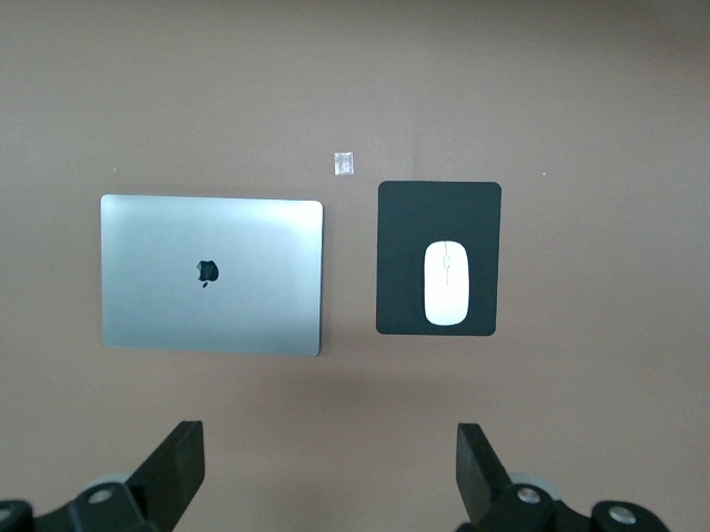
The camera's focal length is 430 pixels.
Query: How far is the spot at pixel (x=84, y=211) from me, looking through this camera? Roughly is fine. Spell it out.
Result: fifty-eight centimetres
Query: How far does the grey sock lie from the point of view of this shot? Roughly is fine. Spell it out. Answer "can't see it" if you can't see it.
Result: can't see it
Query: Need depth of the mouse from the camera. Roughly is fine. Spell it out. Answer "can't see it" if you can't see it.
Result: fifty-seven centimetres
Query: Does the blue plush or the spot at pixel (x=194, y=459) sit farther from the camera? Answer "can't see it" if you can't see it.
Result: can't see it
